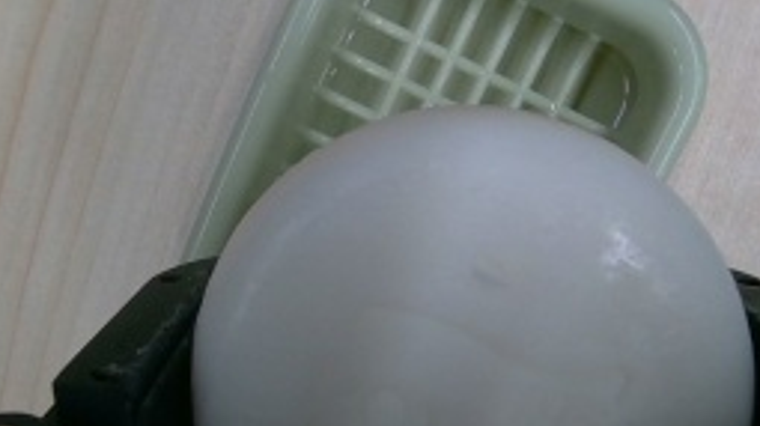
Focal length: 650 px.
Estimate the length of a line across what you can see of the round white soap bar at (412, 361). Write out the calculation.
Physical span ≈ 6.4 cm
Endpoints: (195, 361), (749, 361)
Span in pixels = 749 − 195 = 554 px
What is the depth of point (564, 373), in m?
0.068
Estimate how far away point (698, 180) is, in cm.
16.1
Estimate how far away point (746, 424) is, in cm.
7.5
